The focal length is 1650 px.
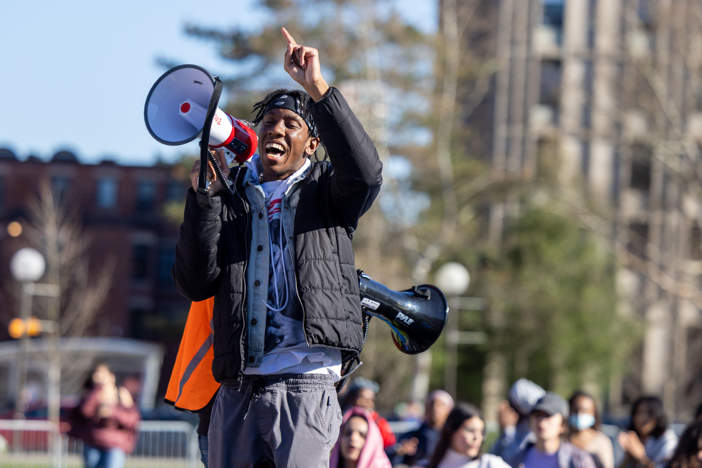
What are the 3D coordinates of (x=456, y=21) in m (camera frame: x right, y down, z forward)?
(3.04, -6.10, 47.31)

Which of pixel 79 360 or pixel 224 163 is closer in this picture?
pixel 224 163

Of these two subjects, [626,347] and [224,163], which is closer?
[224,163]

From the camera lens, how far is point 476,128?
66.4 metres

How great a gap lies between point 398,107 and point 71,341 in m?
19.9

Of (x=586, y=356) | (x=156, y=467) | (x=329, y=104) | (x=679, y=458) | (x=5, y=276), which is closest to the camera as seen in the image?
(x=329, y=104)

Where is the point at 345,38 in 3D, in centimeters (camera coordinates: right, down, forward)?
(-14, -523, 4406)

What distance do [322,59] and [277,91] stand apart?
1485 inches

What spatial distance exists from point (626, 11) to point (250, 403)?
4336 cm

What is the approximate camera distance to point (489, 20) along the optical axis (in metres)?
48.4

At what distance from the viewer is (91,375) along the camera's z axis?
1827 cm

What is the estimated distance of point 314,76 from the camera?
213 inches

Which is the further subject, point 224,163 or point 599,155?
point 599,155

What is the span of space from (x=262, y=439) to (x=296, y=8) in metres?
39.5

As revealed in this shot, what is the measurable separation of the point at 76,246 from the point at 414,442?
49685 millimetres

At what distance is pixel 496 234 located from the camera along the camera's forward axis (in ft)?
191

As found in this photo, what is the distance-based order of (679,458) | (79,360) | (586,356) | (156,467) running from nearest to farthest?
(679,458) < (156,467) < (586,356) < (79,360)

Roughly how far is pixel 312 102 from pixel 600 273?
151ft

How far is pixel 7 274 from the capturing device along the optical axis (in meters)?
74.5

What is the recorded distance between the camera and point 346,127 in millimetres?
5430

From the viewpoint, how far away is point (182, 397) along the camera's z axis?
6.32 metres

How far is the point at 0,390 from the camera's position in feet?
243

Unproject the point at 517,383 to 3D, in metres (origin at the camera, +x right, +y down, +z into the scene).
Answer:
(1.53, 1.37, 15.09)
